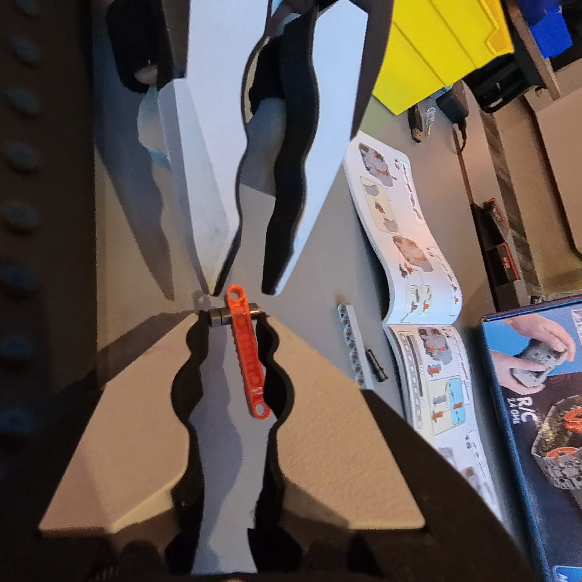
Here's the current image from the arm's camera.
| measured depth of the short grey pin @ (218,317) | 144 millimeters. |
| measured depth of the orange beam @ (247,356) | 141 millimeters. |
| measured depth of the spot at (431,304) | 332 millimeters. |
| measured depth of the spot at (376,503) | 65 millimeters. |
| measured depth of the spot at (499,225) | 590 millimeters. |
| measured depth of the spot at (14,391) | 90 millimeters. |
